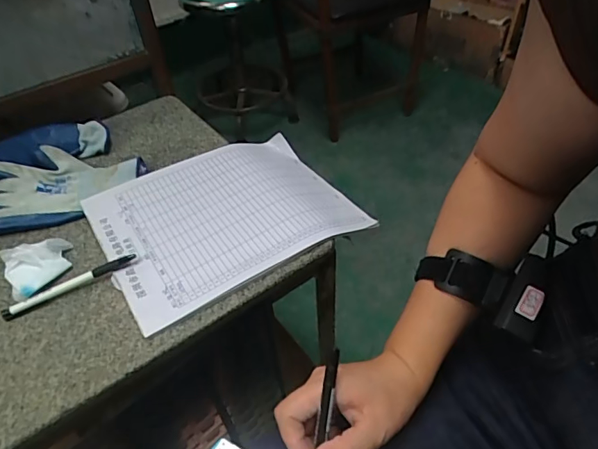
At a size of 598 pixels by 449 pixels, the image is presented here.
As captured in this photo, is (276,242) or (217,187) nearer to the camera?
(276,242)

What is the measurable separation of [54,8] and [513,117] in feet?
1.866

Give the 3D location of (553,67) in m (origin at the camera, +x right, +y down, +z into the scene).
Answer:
(0.140, -0.086, 0.250)

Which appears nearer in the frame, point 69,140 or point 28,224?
point 28,224

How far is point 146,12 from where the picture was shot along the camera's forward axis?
2.074 ft

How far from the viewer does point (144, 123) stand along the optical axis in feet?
2.178

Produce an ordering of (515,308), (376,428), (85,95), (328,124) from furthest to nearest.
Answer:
(328,124) → (85,95) → (515,308) → (376,428)

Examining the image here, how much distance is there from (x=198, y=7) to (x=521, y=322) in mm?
1321

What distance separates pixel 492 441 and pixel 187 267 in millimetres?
310

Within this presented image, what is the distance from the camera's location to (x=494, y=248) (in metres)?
0.362

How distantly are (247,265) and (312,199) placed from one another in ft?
0.423

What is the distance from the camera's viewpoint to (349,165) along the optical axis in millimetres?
1378

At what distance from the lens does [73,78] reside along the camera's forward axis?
0.623 metres

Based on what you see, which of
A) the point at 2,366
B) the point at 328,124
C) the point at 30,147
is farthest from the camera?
the point at 328,124

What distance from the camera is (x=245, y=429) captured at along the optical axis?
0.582 metres

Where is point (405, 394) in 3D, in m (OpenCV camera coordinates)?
(0.080, 0.127, 0.341)

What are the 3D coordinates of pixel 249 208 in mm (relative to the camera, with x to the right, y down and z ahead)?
(-57, -18, 512)

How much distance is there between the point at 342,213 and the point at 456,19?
1.560 metres

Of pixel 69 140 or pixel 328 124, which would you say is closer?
pixel 69 140

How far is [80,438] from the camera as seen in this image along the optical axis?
1.261 feet

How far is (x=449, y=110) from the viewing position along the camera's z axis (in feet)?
5.241

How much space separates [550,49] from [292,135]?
4.261 ft

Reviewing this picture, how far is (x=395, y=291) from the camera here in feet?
3.444
